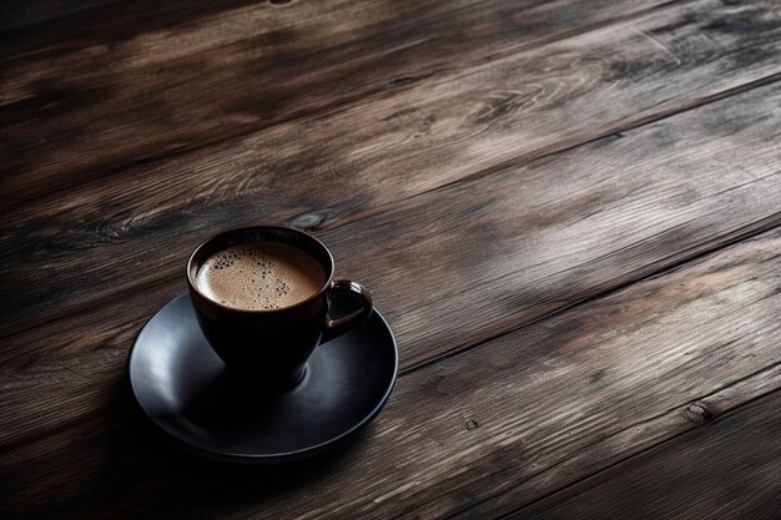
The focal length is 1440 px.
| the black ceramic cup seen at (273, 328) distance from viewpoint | 74.4 centimeters |
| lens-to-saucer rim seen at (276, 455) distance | 74.0 centimeters |
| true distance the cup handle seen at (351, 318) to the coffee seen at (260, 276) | 5.5 centimeters |
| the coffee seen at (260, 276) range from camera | 77.9 centimeters |
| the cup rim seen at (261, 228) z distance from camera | 79.5 centimeters |
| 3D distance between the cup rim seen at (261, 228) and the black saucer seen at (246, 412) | 10.2 centimeters |
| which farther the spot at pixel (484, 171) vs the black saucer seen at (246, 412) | the spot at pixel (484, 171) |
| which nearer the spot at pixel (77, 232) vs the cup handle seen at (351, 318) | the cup handle seen at (351, 318) |
